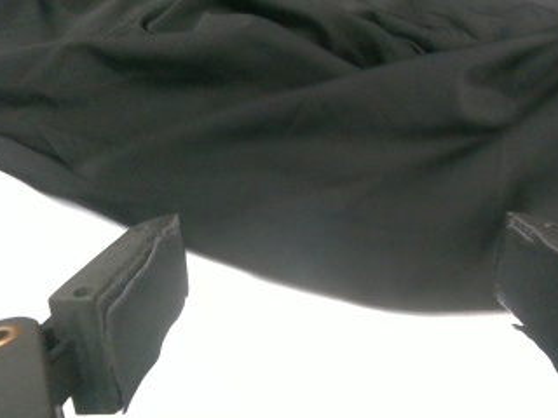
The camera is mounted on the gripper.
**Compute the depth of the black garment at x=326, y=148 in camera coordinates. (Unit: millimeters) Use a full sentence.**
Measured from the camera, the black garment at x=326, y=148 is 165 mm away.

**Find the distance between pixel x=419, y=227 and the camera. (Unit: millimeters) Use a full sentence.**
From the lens, pixel x=419, y=227 is about 158 mm away.

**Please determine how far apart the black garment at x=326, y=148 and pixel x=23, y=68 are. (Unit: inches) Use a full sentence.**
The distance from the black garment at x=326, y=148 to pixel x=23, y=68 is 5.1 in.

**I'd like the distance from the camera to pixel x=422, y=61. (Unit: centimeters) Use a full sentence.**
Along the camera's viewing axis, pixel x=422, y=61 is 18.2 cm out.

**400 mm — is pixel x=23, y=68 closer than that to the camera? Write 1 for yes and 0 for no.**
1

